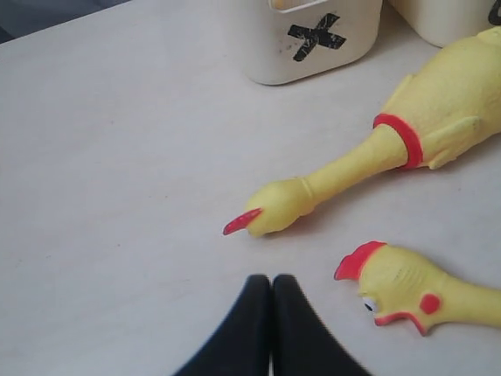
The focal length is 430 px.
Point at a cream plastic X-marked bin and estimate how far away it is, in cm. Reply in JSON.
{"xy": [280, 47], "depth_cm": 41.2}
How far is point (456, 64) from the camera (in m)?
0.347
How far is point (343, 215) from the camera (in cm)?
37.2
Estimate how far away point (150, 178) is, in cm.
42.4
